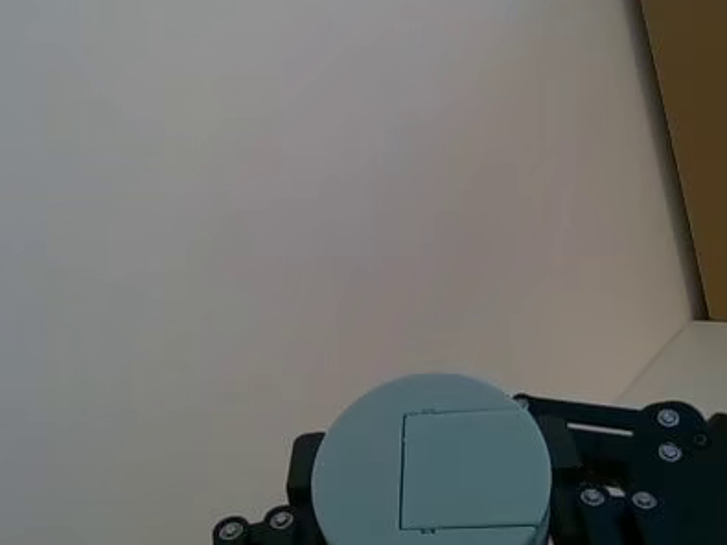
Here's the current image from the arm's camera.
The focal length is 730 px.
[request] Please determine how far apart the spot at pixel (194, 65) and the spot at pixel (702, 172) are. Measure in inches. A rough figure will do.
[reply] 23 inches
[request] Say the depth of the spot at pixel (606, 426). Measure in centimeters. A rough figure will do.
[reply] 21 centimeters
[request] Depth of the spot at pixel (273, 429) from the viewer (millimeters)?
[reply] 508 millimeters
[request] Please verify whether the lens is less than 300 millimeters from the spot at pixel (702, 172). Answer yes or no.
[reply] no
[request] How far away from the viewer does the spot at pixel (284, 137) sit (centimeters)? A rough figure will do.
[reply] 51 centimeters
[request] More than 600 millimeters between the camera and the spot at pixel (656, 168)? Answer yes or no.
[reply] yes
